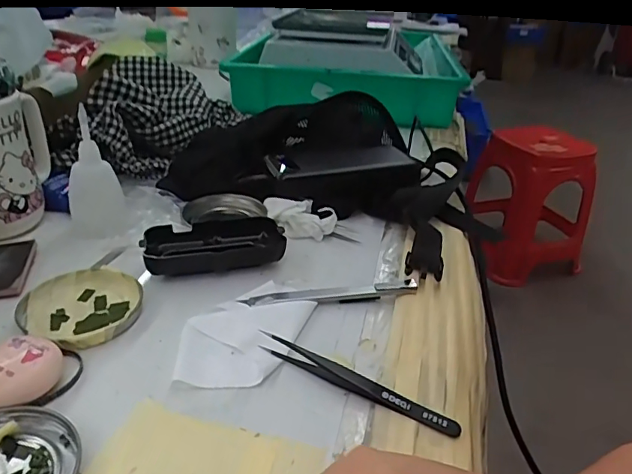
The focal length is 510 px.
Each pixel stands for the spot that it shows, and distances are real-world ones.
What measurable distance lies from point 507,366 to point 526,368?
0.050 metres

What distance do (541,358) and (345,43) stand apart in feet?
3.199

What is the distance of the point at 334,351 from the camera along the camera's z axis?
0.342 m

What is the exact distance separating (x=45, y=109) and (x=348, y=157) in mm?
346

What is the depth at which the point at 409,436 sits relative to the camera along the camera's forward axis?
28.1 centimetres

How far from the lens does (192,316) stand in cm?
35.1

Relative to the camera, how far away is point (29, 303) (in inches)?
13.98

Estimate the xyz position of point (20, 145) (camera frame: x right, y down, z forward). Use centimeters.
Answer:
(-24.5, -7.6, 42.2)

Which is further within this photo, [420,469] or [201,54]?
[201,54]

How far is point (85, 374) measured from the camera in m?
0.310

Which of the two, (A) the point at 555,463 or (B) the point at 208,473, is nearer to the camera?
(B) the point at 208,473

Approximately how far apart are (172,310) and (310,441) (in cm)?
14.0

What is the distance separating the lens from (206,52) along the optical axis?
3.514 feet

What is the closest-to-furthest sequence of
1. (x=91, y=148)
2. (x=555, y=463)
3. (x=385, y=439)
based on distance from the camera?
(x=385, y=439) → (x=91, y=148) → (x=555, y=463)

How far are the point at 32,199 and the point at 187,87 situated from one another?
0.902ft

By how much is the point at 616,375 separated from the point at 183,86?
4.401 feet

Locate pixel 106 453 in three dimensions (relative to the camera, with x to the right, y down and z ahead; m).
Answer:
(-0.107, 0.110, 0.260)

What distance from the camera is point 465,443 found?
0.916ft

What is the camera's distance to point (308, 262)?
0.431 m

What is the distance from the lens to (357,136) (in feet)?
2.088

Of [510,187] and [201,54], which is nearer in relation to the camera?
[201,54]

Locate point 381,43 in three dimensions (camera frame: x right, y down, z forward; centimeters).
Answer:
(10.2, -30.0, 78.7)

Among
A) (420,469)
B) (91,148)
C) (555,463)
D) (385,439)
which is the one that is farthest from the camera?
(555,463)
